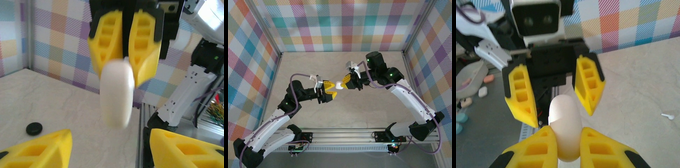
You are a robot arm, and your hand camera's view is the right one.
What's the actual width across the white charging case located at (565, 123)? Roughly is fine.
It's about 2 centimetres across.
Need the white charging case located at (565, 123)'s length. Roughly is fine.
It's 4 centimetres long.
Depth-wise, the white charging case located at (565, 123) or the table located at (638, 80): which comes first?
The white charging case is nearer.
